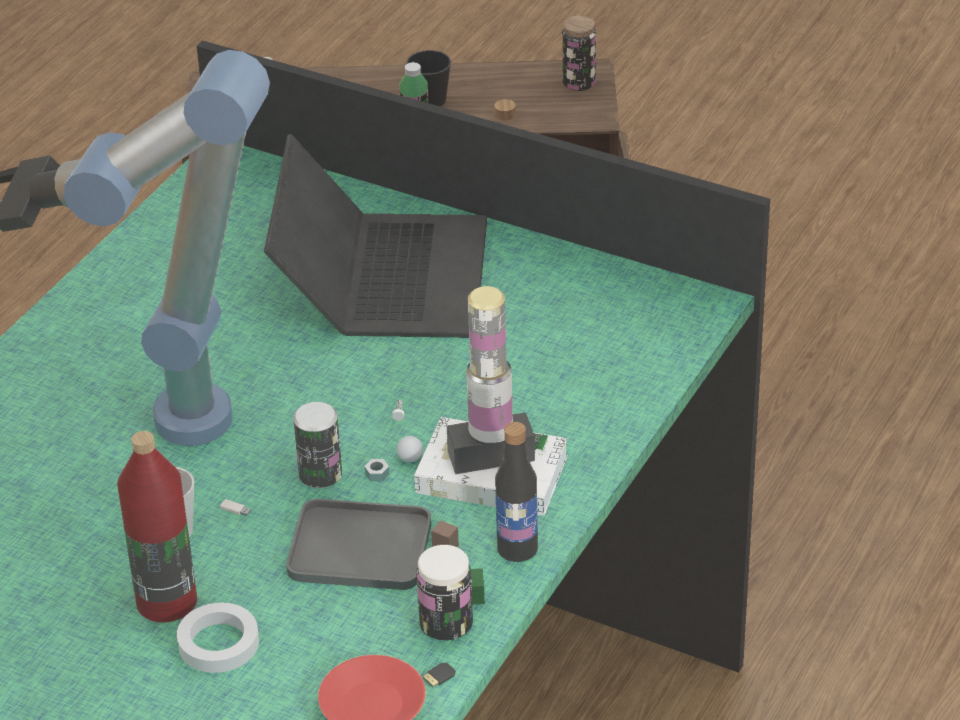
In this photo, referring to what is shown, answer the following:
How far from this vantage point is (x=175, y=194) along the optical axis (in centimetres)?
438.8

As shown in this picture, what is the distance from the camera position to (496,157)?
4.22 m

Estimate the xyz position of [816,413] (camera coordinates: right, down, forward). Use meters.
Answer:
(0.701, 0.111, 5.247)

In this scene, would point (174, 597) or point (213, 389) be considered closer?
point (174, 597)

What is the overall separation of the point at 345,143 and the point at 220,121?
3.000 feet

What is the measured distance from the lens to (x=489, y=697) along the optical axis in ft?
15.27

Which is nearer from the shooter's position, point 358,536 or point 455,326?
point 358,536

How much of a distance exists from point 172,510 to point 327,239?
0.82m

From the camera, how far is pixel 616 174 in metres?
4.11

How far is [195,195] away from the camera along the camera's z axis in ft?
11.76

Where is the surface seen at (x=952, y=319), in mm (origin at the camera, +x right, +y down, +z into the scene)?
(1027, -88, 5474)

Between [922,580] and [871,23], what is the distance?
2010 millimetres

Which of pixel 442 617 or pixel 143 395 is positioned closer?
pixel 442 617

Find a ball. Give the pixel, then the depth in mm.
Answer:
(409, 449), 3807 mm

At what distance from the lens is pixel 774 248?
568.7 cm

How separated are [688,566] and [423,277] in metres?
0.81

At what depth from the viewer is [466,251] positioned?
421.9 cm

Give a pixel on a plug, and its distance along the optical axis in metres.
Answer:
(234, 507), 3.754 metres

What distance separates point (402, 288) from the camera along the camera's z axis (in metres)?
4.14
